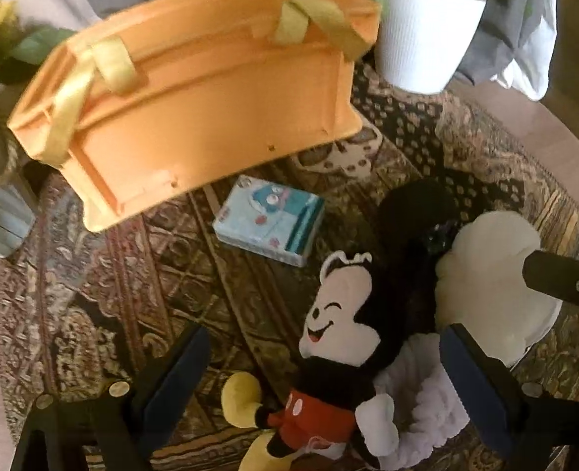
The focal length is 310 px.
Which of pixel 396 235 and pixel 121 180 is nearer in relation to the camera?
pixel 396 235

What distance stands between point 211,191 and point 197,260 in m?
0.069

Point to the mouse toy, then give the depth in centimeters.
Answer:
[339, 347], 14.3 centimeters

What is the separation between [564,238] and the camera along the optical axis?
0.743 ft

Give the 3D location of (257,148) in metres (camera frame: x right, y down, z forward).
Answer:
(-0.031, -0.079, 0.272)

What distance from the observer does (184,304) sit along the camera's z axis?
0.713 feet

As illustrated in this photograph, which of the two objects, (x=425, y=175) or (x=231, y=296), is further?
(x=425, y=175)

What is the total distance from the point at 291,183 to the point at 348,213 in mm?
59

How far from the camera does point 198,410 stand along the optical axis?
0.177 m

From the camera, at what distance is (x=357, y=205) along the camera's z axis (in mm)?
256

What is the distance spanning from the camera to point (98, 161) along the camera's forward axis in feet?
0.664

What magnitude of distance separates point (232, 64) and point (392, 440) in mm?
232

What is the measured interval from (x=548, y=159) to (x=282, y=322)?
15.49 inches

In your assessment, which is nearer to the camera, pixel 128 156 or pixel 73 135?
pixel 73 135

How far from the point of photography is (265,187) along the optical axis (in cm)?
23.4

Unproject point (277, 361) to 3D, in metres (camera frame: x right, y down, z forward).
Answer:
(-0.010, 0.084, 0.193)

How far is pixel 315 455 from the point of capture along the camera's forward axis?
0.519ft

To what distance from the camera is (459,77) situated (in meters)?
0.375
